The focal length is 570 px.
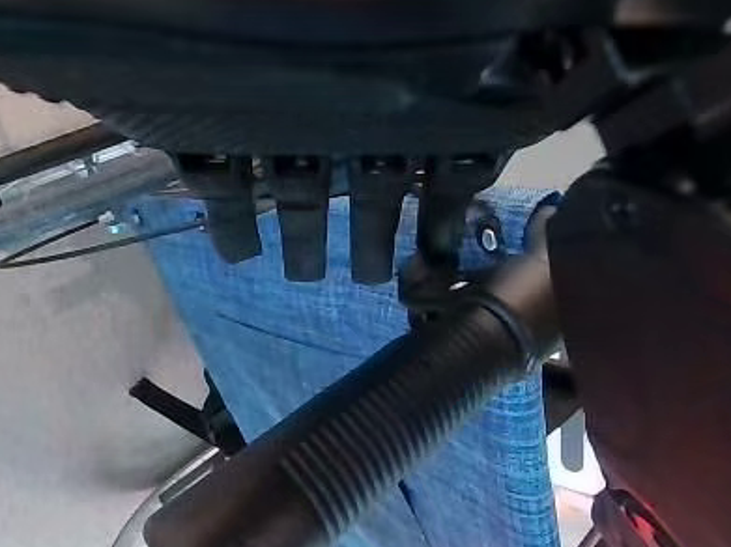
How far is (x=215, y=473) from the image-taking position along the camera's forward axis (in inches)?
3.86

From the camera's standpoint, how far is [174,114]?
0.223 feet

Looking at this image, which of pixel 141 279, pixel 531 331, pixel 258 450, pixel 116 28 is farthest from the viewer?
pixel 141 279

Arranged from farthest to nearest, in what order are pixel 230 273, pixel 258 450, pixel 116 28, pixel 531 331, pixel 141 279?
pixel 141 279, pixel 230 273, pixel 531 331, pixel 258 450, pixel 116 28

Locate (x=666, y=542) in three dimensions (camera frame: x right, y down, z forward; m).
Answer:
(0.039, 0.035, 0.070)

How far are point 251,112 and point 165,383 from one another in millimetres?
869

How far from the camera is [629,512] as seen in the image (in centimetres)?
7.6

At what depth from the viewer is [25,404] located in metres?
0.72

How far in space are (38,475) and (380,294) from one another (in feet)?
2.44

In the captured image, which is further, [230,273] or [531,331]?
[230,273]

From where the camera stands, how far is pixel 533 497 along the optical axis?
0.19 meters

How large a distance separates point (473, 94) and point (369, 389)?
62 mm

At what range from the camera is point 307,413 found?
10.6 centimetres

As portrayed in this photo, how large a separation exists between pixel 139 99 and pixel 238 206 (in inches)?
2.44

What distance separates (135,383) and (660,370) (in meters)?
0.87

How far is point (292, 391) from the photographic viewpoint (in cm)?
30.8

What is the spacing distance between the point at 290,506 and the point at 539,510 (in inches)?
5.24

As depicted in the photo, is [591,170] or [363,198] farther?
[363,198]

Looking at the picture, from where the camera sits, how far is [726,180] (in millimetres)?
54

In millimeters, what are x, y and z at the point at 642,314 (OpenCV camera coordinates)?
(30, 5, 61)

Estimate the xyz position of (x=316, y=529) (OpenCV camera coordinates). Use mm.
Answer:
(-9, 45, 93)

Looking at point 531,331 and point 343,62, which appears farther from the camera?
point 531,331

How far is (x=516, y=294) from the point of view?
12.9 cm
